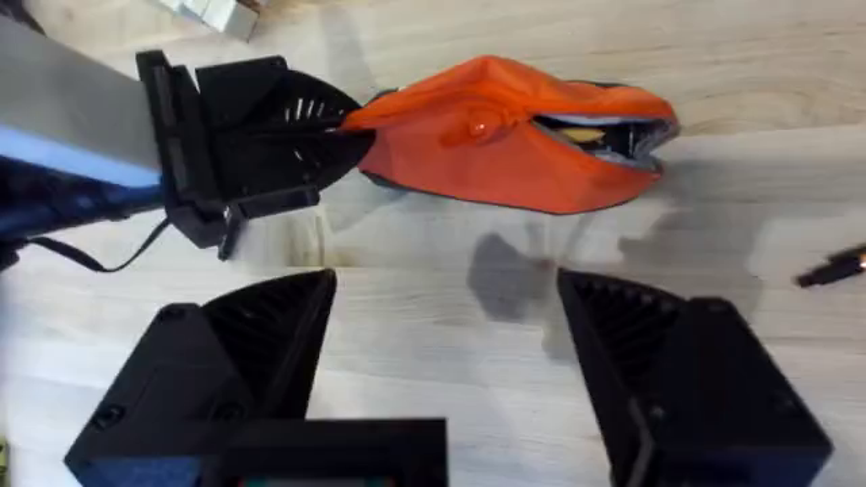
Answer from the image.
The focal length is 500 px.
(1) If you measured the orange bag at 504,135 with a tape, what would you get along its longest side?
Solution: It's about 18.7cm long.
